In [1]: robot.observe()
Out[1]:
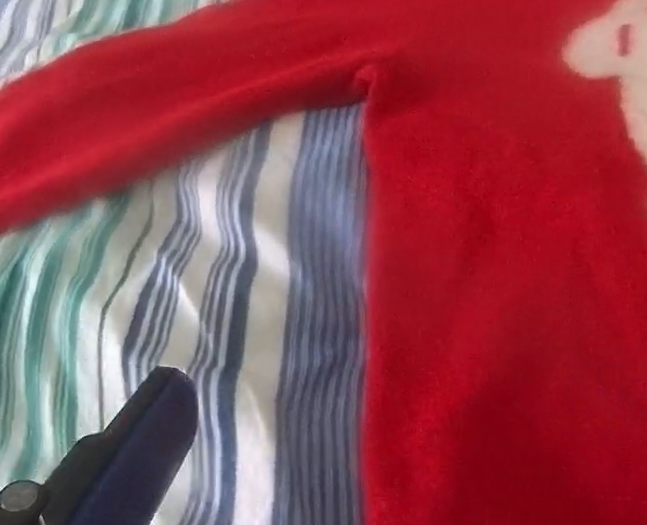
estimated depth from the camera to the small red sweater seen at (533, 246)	0.209m
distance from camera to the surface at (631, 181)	0.213m
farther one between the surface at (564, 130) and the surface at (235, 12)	the surface at (235, 12)
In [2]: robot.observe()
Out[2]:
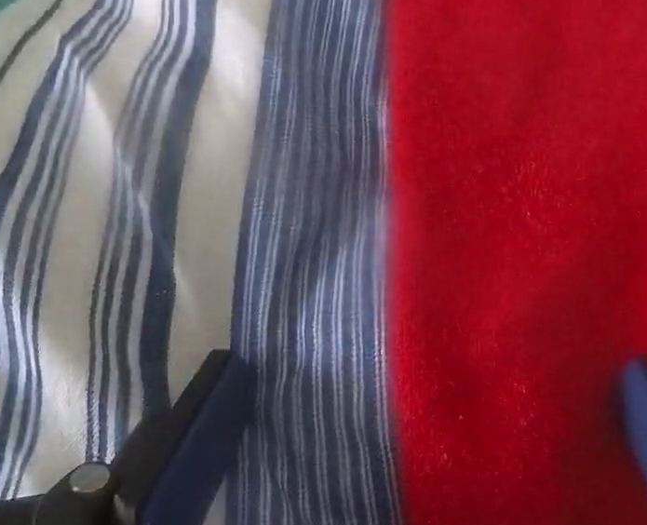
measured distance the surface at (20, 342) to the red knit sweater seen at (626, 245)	0.130m
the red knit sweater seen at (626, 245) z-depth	0.117m
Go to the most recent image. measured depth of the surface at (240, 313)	0.109m
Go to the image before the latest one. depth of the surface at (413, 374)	0.194m
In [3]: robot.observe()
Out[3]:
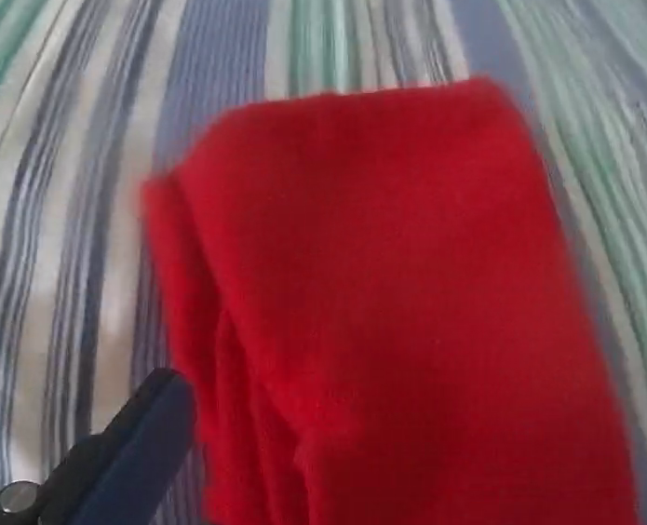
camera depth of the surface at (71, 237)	0.225m
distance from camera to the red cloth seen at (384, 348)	0.226m
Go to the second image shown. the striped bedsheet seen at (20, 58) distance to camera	0.133m
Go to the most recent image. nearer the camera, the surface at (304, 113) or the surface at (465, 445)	the surface at (465, 445)
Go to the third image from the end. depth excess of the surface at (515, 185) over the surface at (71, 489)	0.147m
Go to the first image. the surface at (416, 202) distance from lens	0.230m
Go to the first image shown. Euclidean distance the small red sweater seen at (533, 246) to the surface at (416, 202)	0.050m
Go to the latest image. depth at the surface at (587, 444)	0.233m
